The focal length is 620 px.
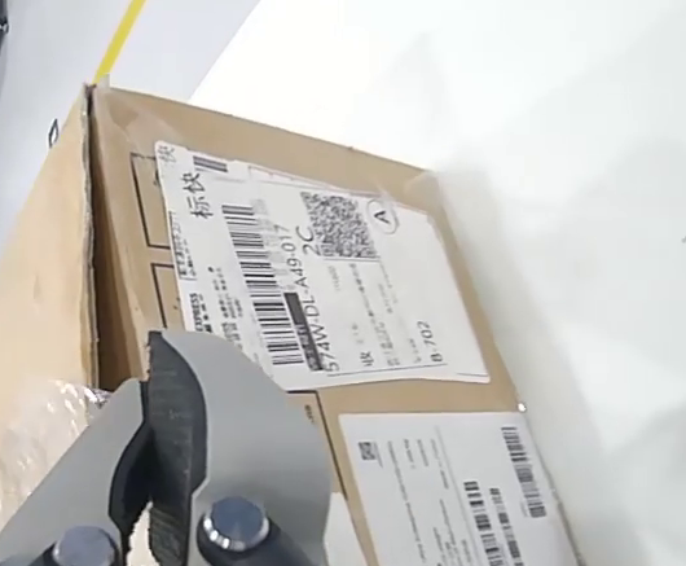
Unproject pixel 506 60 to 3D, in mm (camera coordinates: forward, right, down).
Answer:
(275, 61, -86)

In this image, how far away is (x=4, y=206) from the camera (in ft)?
8.651

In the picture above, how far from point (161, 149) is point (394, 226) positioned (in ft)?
0.322

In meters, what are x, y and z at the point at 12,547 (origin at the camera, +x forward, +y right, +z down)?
(0.074, -0.046, 0.037)

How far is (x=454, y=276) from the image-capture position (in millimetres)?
262

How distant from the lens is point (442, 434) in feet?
0.696

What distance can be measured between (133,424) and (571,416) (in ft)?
0.592

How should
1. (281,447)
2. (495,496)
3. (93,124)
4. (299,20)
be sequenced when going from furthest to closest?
(299,20) → (495,496) → (93,124) → (281,447)

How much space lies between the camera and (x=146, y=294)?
160 mm

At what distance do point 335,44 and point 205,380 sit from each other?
0.923 ft

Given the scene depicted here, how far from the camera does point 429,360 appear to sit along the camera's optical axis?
227 mm

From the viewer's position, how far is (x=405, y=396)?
0.210 m

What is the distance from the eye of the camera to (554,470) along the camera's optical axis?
24.1 centimetres

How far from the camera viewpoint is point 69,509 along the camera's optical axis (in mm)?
83

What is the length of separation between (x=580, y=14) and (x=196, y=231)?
163 millimetres

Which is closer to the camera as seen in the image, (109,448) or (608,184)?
(109,448)

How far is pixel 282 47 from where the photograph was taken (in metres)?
0.376

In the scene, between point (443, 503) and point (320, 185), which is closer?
point (443, 503)

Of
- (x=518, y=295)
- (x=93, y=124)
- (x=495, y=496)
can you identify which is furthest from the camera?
(x=518, y=295)

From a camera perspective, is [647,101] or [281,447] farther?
[647,101]

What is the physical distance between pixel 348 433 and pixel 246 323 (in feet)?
0.148

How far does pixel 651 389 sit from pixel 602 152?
3.25 inches

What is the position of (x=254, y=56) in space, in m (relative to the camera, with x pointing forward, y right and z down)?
(0.398, -0.056, -0.140)
